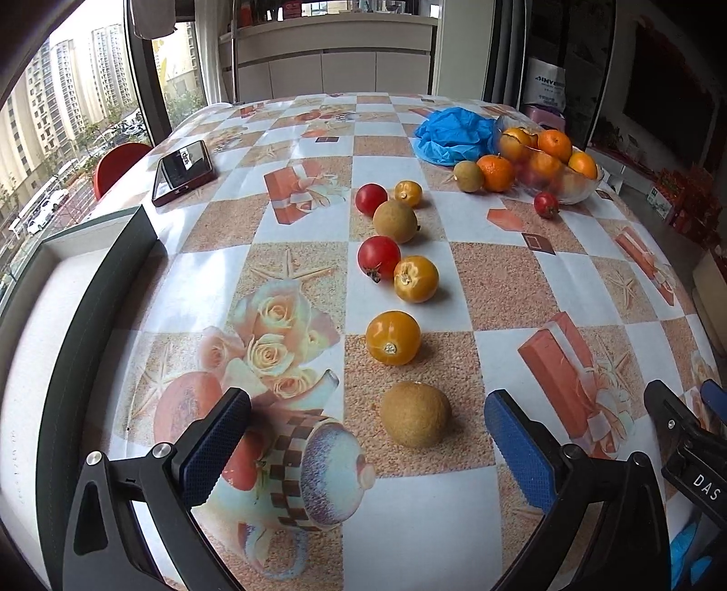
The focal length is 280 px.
In this picture, how far from the camera is the spot at pixel (x=375, y=386)?
A: 6.7 centimetres B: 11.8 centimetres C: 36.6 centimetres D: 20.7 centimetres
=> B
please estimate depth for the spot at pixel (x=455, y=289)
A: 9.2 centimetres B: 14.8 centimetres
=> B
Does the gap between the lens and the spot at pixel (x=270, y=466) exceed 20 centimetres?
A: No B: Yes
=> A
How far is the spot at pixel (x=296, y=370) from me, looking through this camera?
A: 12.1 centimetres B: 21.5 centimetres
=> A
What's the depth to the spot at pixel (x=242, y=320)?
A: 9.2 centimetres B: 13.6 centimetres C: 20.0 centimetres D: 6.3 centimetres
=> B
